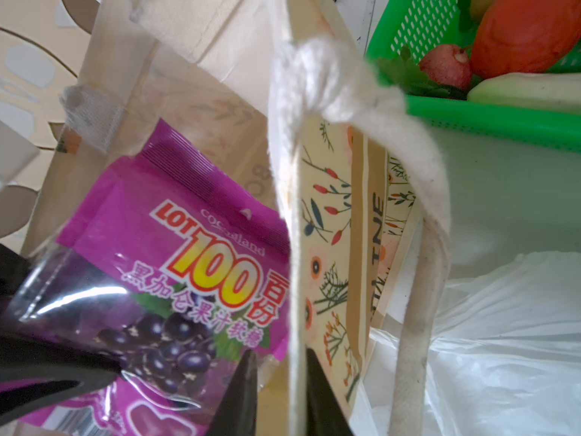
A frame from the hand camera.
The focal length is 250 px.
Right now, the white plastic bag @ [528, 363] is 222 millimeters from the gripper tips.
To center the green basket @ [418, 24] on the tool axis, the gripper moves 152 millimeters right and 140 millimeters up.
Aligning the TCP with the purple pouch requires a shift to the left.
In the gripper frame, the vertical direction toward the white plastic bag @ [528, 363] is down.
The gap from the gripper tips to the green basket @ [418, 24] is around 335 millimeters.
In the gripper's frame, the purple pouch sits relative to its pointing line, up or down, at 5 millimeters up.
